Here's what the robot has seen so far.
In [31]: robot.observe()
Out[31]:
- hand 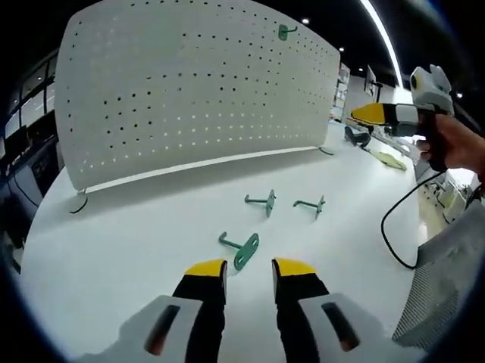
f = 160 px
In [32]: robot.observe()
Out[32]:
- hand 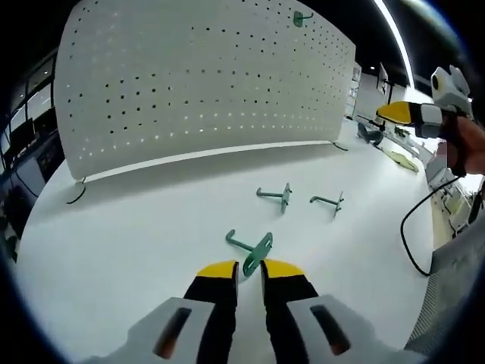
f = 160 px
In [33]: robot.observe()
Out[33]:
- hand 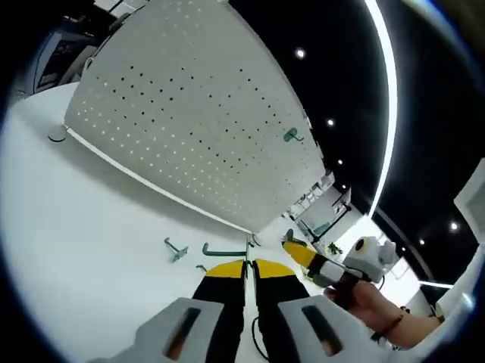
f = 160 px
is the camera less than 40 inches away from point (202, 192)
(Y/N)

Y

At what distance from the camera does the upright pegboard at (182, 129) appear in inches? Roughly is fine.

Around 11 inches

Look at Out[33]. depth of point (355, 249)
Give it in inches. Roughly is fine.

Around 8 inches

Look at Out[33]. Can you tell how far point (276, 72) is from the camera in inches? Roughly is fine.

Around 11 inches

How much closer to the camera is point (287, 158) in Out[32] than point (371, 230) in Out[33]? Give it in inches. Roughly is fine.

148 inches

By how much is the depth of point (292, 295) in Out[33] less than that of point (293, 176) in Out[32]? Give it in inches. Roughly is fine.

8 inches

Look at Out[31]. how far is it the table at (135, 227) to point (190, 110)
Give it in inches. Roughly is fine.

Around 8 inches

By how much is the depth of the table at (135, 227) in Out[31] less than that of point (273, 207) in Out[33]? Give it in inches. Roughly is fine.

15 inches

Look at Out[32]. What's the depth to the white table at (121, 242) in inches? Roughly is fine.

Around 5 inches

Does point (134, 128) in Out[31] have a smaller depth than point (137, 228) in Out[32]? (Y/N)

N

